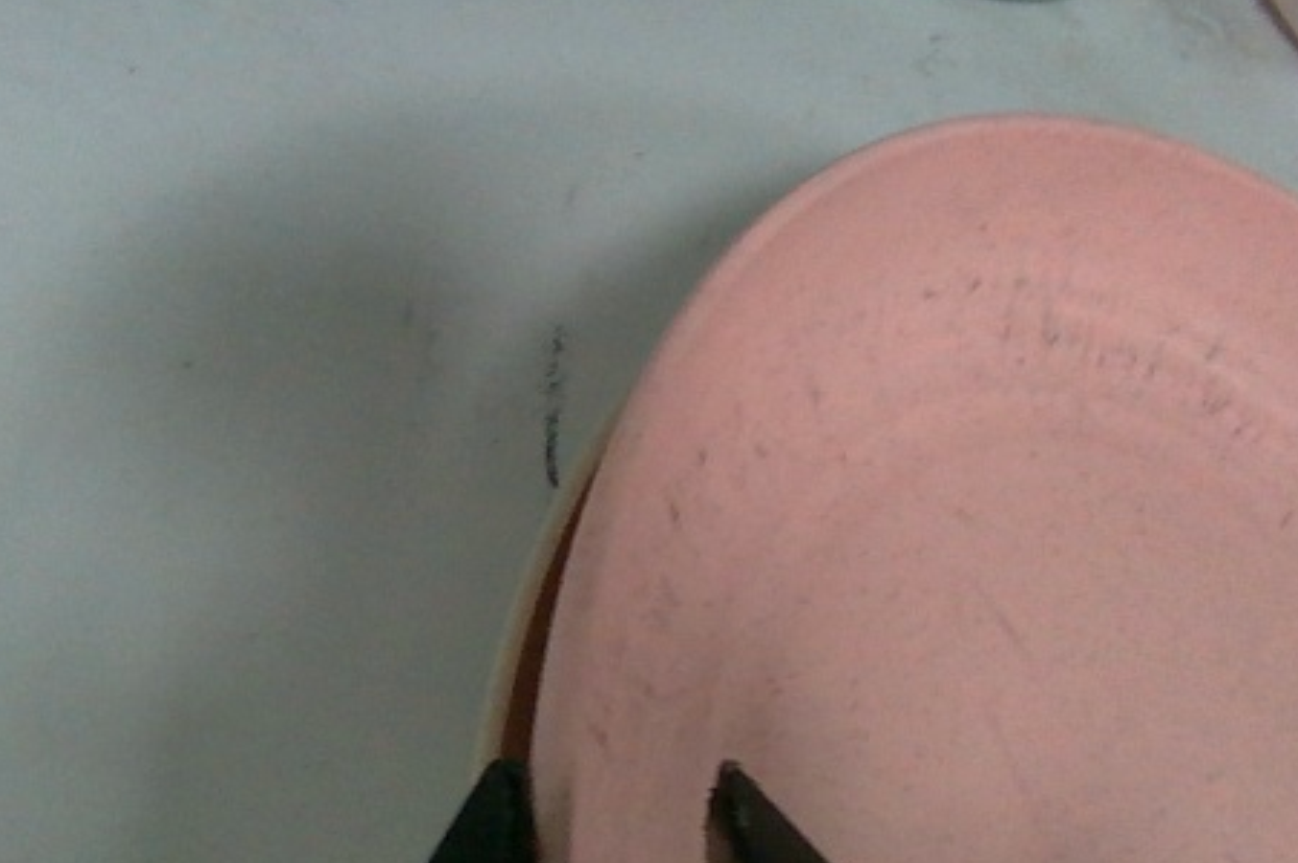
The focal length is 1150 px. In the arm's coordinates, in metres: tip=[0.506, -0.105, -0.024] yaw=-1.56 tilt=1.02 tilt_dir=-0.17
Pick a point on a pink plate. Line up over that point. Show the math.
Pink plate: at (997, 519)
Spot straight below the gripper: (589, 770)
Gap right in the image ≈ 0.079 m
Gap up in the image ≈ 0.052 m
Image right, in the arm's axes = (cos(yaw), sin(yaw)) = (cos(-1.56), sin(-1.56)) = (0.011, -1.000)
Image up, in the arm's axes = (-sin(yaw), cos(yaw)) = (1.000, 0.011)
Move = gap right × image right + gap up × image up = 0.079 × (0.011, -1.000) + 0.052 × (1.000, 0.011) = (0.053, -0.078) m
Goal = tip + move = (0.506, -0.105) + (0.053, -0.078) = (0.559, -0.183) m
Length of the move = √(0.053² + (-0.078)²) = 0.094 m
Lined up before moving (within 0.02 m)? 0.094 ≥ 0.02, so no
